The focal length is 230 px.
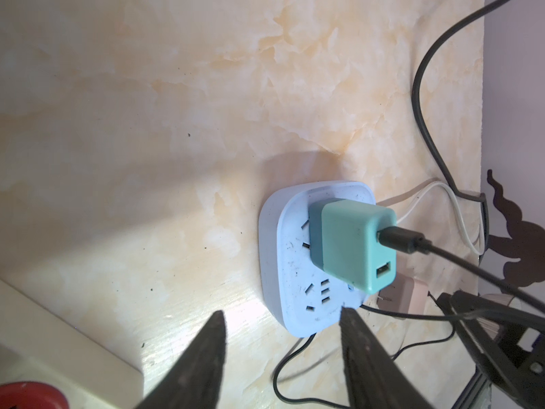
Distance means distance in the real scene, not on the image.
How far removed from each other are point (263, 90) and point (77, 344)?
16.6cm

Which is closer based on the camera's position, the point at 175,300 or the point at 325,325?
the point at 175,300

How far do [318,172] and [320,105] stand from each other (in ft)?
0.168

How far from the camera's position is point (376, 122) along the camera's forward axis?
22.2cm

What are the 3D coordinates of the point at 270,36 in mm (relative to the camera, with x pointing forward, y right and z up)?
(156, -1, 110)

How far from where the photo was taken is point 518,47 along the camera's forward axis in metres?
0.344

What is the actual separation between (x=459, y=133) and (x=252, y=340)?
0.367m

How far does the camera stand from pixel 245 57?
0.489ft

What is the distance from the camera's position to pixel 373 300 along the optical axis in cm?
24.8

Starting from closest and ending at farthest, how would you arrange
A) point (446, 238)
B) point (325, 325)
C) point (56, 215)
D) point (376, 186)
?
point (56, 215)
point (325, 325)
point (376, 186)
point (446, 238)

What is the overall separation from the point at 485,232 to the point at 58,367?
1.981 ft

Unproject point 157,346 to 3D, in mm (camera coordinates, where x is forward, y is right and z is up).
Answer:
(142, -68, -80)

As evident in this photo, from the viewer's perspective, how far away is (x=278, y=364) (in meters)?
0.190

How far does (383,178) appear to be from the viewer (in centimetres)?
23.6

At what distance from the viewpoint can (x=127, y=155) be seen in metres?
0.123

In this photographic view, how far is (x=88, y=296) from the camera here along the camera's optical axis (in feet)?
0.399

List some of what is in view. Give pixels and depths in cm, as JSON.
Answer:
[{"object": "teal adapter", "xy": [351, 245], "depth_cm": 12.0}]
